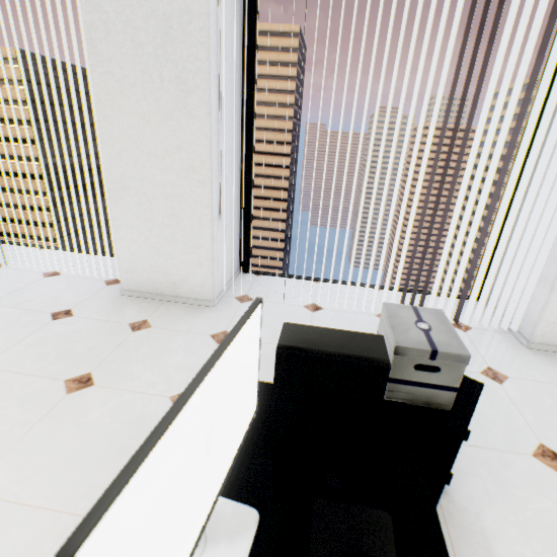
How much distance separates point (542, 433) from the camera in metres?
2.03

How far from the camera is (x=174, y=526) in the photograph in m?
0.49

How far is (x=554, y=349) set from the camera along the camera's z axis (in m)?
2.90

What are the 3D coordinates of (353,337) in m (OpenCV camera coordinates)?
(0.22, 0.17, 0.94)

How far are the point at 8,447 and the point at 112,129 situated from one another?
2394mm

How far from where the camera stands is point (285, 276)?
410 centimetres

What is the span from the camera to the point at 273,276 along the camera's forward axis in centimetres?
410

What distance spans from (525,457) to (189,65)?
11.5 ft

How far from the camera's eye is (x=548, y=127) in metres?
3.00

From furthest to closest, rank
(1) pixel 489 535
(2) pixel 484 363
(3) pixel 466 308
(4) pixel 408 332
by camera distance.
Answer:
1. (3) pixel 466 308
2. (2) pixel 484 363
3. (1) pixel 489 535
4. (4) pixel 408 332

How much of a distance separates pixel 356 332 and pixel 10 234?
8588 centimetres

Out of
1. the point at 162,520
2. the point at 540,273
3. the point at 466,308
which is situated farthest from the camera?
the point at 466,308

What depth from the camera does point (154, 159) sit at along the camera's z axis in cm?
284

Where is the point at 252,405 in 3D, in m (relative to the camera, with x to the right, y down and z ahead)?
(-0.06, 0.33, 0.84)

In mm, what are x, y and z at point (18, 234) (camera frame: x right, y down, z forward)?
(-52034, -8788, 66742)

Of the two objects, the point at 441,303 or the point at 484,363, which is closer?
the point at 484,363

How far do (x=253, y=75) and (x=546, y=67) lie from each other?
276cm

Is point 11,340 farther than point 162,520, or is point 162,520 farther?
point 11,340

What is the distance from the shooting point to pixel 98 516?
1.03 ft

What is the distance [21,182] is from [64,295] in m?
76.7

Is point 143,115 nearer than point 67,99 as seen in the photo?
Yes

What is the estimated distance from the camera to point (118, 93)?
2.67 m

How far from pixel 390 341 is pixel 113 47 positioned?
2.95m
